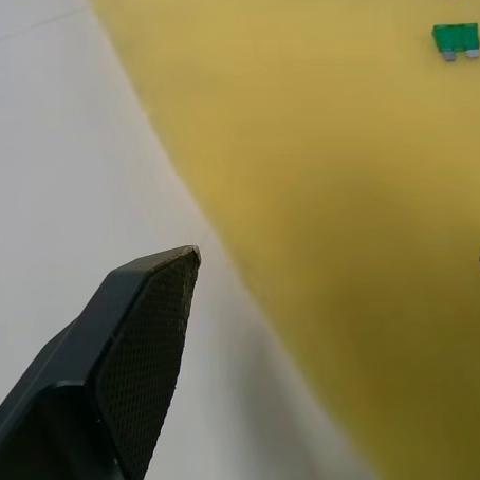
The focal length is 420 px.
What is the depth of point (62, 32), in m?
0.24
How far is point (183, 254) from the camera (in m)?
0.09
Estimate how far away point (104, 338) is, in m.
0.06
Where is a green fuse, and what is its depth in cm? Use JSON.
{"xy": [456, 38], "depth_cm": 17.9}
